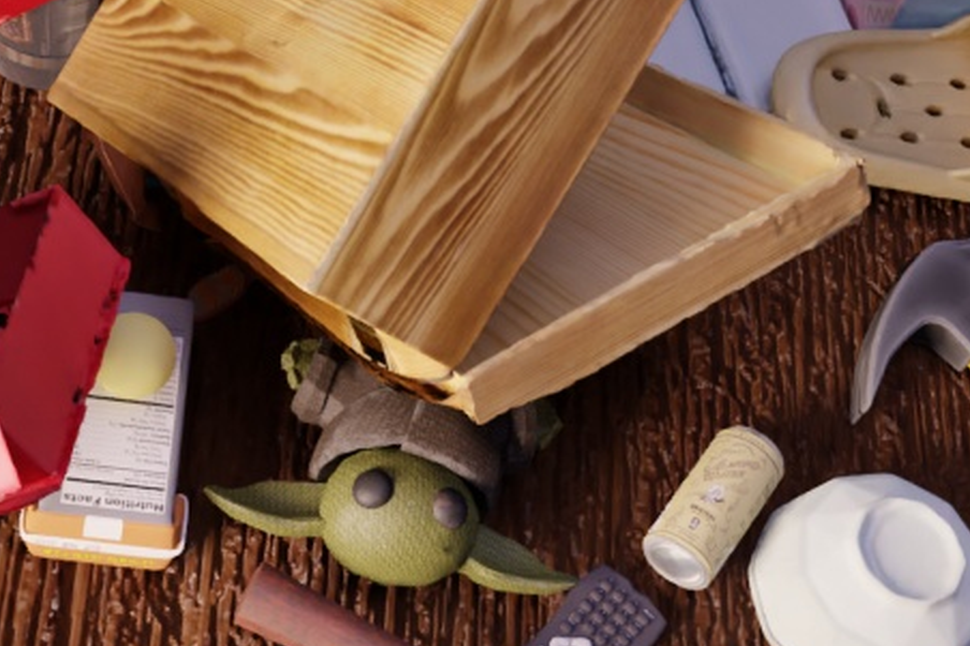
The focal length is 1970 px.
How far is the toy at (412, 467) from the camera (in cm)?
95.0
